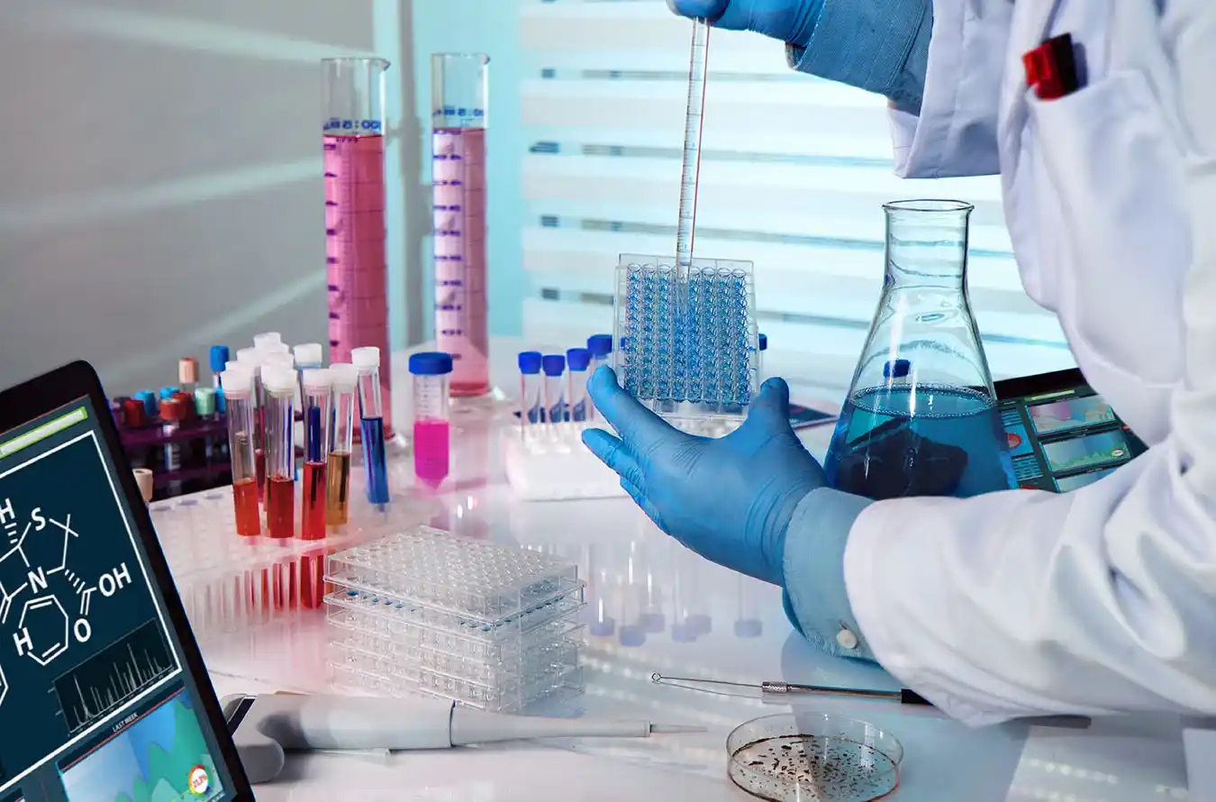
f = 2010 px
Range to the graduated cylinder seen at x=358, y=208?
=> The z-distance from the camera to the graduated cylinder seen at x=358, y=208 is 1.62 m.
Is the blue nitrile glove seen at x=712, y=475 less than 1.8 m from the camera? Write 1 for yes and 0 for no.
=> 1
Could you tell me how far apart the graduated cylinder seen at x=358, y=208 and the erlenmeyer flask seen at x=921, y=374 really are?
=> The distance of the graduated cylinder seen at x=358, y=208 from the erlenmeyer flask seen at x=921, y=374 is about 0.55 m.
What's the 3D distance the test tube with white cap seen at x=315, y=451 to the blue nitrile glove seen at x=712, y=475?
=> The test tube with white cap seen at x=315, y=451 and the blue nitrile glove seen at x=712, y=475 sit about 0.31 m from each other.
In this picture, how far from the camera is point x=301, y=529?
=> The z-distance from the camera to point x=301, y=529 is 1.33 m.
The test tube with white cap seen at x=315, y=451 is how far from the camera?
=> The test tube with white cap seen at x=315, y=451 appears at a camera distance of 1.36 m.
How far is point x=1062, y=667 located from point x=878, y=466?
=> The straight-line distance between point x=1062, y=667 and point x=878, y=466 is 0.24 m.
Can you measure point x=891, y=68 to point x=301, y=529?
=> The Euclidean distance from point x=891, y=68 to point x=301, y=529 measures 0.50 m.
